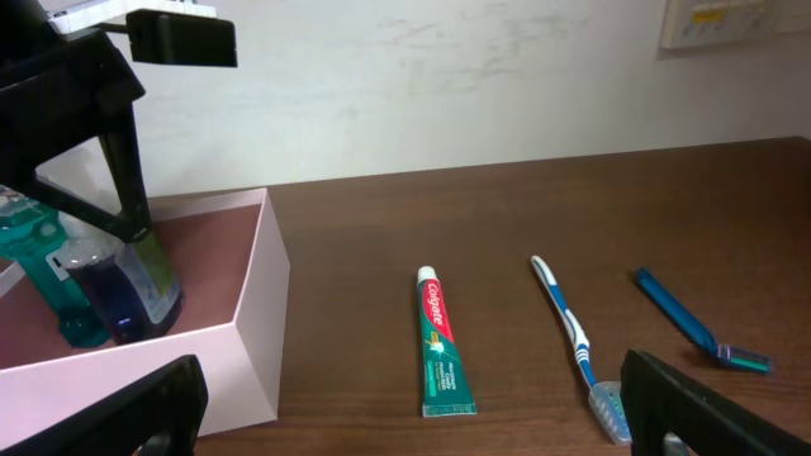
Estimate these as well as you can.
> Would the gripper still be short of the toothpaste tube at pixel 449,398 after advancing 300 mm in the direction it points?
No
> I need to line up with the teal mouthwash bottle at pixel 32,233. How far sideways? Give it in mm. Number only. Positive means right.
-282
> Measure the sideways offset of the blue razor at pixel 733,356 from the jaws. Give it in mm. Number only. Use signs: + is right.
221
